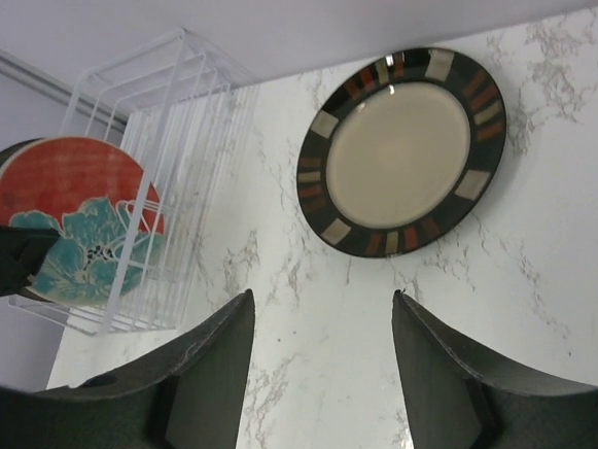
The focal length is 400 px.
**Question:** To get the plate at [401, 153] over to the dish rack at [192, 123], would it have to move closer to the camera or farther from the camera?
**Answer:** farther

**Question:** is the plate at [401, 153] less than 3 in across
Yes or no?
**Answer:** No.

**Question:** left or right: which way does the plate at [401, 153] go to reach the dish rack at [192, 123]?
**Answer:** left

